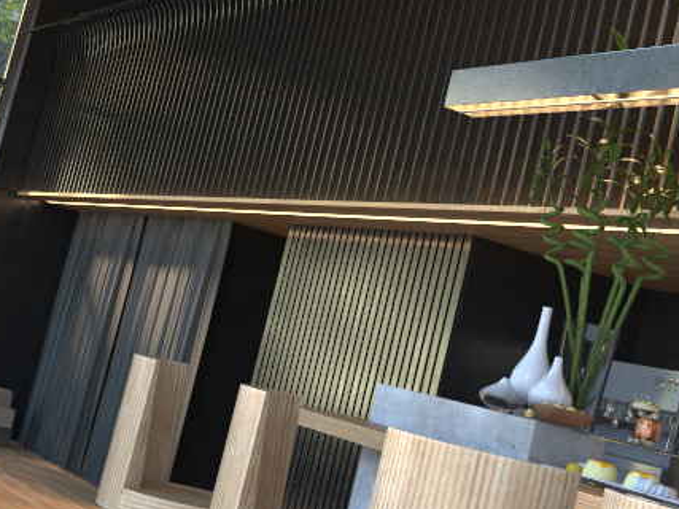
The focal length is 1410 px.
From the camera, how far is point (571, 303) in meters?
7.46

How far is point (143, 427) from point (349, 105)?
3.41 metres

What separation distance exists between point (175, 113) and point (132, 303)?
1.77m

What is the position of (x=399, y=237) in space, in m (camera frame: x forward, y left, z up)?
(7.74, -0.33, 0.09)

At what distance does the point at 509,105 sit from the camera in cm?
523

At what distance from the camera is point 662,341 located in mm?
7525

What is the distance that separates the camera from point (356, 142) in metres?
7.43

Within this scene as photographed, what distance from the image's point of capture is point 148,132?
33.1 ft

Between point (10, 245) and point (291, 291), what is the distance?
4.33 metres

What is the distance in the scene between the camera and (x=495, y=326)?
7.23 m

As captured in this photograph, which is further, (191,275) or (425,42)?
(191,275)

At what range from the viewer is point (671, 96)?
14.7 ft

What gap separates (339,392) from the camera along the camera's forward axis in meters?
7.89

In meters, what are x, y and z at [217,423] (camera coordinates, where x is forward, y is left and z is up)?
(9.84, 0.83, -1.16)

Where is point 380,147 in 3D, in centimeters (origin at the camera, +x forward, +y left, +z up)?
(715, -21, 55)

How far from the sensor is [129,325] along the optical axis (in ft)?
35.0

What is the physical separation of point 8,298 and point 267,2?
4586 millimetres

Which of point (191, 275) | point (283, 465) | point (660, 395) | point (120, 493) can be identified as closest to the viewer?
point (283, 465)

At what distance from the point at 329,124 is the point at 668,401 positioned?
7.82 ft

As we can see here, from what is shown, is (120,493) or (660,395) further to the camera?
(660,395)

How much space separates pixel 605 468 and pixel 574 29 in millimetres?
2368

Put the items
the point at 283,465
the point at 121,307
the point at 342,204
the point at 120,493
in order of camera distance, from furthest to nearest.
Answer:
the point at 121,307, the point at 342,204, the point at 120,493, the point at 283,465

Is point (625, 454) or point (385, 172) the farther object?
point (385, 172)
